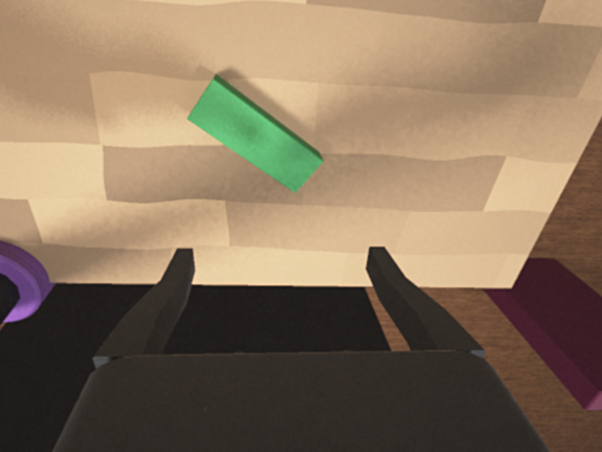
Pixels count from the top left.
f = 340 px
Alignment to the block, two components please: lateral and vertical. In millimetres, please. left 15; up 33
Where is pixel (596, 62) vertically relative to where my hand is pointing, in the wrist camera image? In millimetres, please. up 81
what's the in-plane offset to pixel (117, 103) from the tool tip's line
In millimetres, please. left 122; up 53
